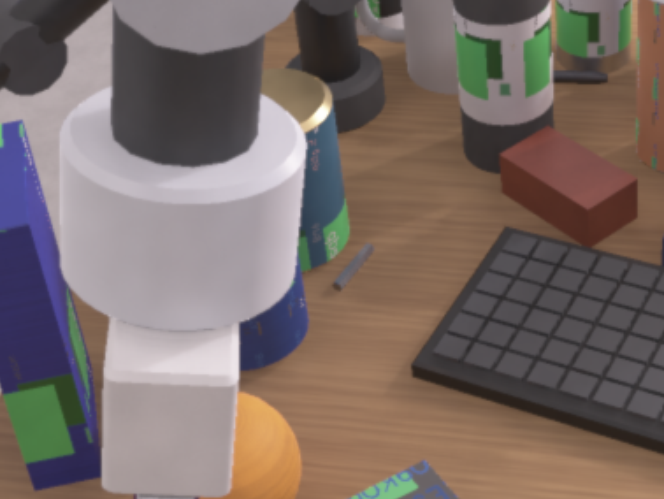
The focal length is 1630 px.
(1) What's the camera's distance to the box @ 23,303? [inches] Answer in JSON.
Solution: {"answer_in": 31.9}
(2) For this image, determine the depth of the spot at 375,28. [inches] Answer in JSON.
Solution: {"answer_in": 45.6}
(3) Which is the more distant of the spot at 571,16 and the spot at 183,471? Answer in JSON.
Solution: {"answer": "spot at 571,16"}
